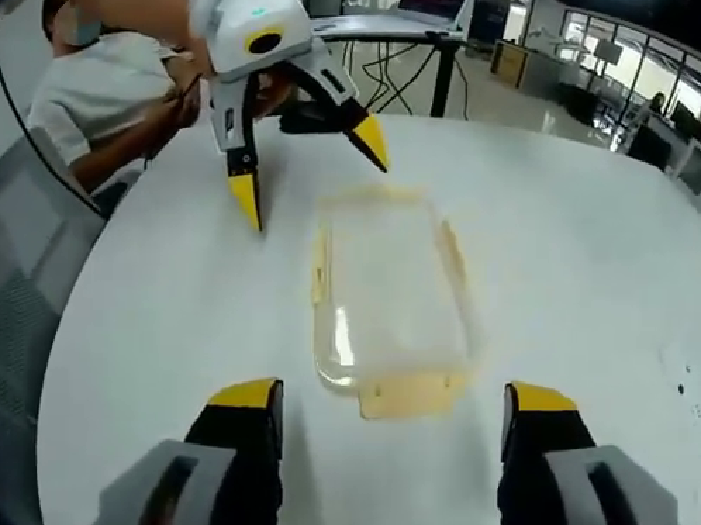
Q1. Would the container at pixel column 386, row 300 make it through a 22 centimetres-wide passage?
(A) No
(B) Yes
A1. B

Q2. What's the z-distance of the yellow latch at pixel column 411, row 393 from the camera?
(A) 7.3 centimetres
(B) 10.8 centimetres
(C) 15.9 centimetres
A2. C

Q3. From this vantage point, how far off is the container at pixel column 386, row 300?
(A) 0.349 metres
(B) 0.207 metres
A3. B

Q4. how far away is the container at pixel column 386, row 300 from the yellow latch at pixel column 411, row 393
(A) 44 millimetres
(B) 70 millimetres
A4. B

